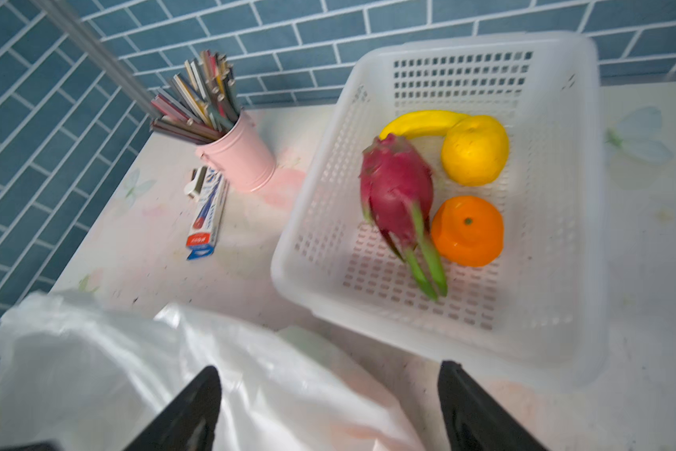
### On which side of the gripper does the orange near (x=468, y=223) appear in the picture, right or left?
right

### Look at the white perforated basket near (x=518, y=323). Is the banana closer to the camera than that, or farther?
farther

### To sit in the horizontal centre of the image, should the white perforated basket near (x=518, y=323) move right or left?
left

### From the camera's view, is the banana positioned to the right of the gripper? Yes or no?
yes

